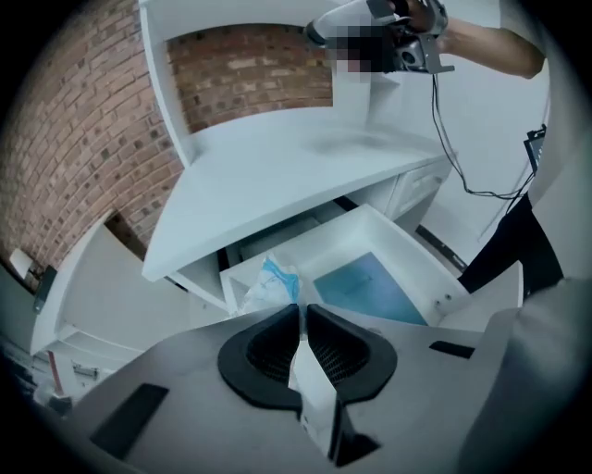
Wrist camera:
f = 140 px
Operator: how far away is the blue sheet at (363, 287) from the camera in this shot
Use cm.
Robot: 25.5 centimeters
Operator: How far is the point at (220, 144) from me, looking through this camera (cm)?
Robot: 40.8 centimeters
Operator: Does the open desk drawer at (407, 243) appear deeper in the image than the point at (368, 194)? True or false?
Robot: False
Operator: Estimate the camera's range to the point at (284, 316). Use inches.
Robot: 3.2 inches
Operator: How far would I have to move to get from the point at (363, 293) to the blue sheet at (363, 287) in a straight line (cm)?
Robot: 1.2 centimeters
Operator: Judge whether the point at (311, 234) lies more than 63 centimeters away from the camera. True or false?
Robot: False
